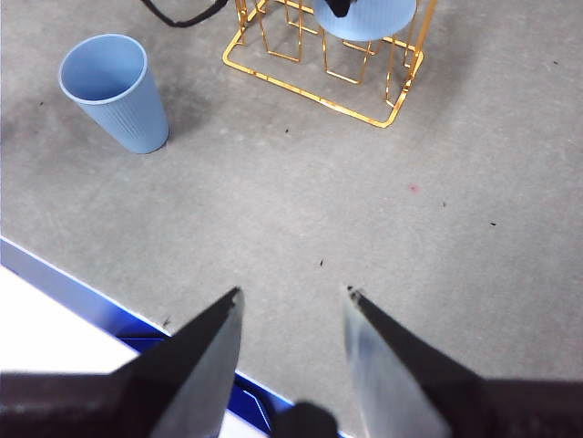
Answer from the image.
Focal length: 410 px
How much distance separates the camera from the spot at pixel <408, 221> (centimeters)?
Roughly 44 cm from the viewpoint.
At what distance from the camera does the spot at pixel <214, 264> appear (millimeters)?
422 mm, roughly.
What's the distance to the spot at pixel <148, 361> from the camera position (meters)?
Its depth is about 0.08 m.
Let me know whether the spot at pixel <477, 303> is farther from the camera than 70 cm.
no
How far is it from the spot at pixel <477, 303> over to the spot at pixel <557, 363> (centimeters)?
About 9 cm apart.
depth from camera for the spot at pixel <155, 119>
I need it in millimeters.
Approximately 430 mm.
